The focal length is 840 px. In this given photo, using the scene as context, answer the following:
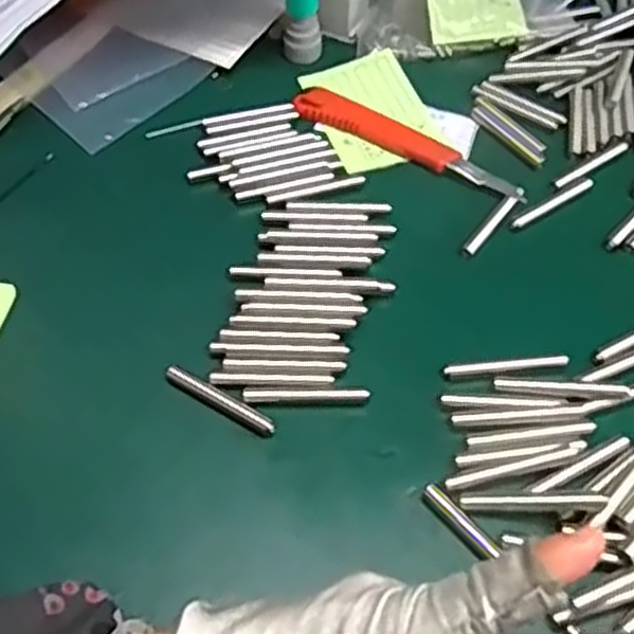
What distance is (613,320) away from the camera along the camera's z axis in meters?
0.424

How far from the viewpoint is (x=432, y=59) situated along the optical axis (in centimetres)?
55.3

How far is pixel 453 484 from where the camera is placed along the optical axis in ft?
1.214

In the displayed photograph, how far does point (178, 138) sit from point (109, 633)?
12.10 inches

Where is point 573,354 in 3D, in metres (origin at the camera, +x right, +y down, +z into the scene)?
(0.123, 0.017, 0.412)

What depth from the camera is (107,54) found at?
22.04 inches

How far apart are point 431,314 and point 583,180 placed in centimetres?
13.6

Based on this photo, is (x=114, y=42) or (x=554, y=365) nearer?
(x=554, y=365)

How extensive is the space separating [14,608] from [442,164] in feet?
1.058

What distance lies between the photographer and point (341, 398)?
1.306ft

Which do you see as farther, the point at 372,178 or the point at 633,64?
the point at 633,64

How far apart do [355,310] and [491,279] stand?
0.251 ft

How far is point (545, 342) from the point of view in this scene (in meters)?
0.415

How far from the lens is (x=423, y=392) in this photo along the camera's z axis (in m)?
0.399

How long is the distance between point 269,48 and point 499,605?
0.404 meters

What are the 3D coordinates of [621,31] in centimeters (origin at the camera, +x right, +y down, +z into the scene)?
(20.7, -19.5, 56.0)

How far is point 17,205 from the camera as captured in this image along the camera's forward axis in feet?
1.564

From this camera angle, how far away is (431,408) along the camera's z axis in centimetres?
39.5

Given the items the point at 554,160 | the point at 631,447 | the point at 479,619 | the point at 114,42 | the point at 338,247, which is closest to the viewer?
the point at 479,619

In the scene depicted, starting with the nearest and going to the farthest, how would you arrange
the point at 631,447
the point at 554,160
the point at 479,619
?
the point at 479,619 < the point at 631,447 < the point at 554,160

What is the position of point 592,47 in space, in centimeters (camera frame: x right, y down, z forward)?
(18.3, -18.0, 54.8)

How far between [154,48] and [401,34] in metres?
0.171

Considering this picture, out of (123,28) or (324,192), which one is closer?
(324,192)
